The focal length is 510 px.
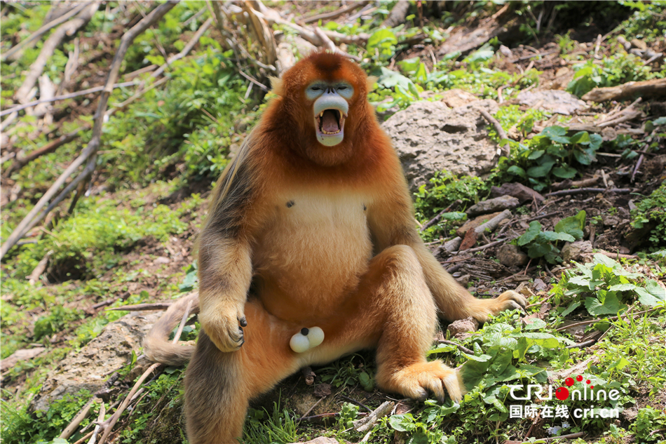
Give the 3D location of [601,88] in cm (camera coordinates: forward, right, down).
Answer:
(489, 260, -129)

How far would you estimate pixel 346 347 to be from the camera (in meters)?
3.12

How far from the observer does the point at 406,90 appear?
543 centimetres

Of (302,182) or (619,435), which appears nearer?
(619,435)

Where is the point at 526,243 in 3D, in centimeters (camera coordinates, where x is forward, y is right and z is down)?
(353, 135, 15)

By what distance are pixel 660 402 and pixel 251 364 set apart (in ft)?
6.60

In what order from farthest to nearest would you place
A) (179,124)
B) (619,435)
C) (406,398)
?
(179,124), (406,398), (619,435)

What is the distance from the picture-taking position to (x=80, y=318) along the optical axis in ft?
16.2

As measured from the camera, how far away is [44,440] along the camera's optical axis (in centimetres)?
359

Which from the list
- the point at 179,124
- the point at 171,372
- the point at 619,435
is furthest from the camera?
the point at 179,124

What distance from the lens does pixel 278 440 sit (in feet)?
9.18

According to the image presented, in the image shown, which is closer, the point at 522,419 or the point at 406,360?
the point at 522,419

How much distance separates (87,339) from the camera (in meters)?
4.42

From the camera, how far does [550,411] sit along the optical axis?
2381 mm

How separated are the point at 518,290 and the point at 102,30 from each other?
357 inches

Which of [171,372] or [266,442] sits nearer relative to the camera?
[266,442]

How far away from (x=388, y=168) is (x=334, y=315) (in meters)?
0.98

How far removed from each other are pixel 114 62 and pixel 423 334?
6355 millimetres

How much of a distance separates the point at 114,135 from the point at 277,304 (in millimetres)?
5379

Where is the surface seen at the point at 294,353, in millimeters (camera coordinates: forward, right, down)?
(3059, -235, 793)

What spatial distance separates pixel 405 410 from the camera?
107 inches

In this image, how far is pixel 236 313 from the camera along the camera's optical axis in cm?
268

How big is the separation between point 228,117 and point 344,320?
3929mm
